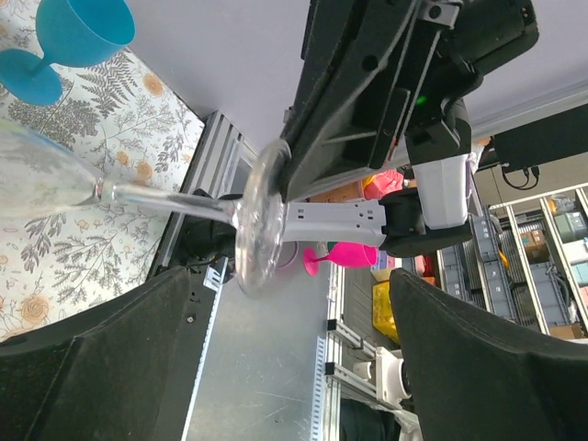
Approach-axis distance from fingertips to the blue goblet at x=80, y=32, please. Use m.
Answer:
0.304 metres
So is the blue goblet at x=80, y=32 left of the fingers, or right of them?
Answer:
left
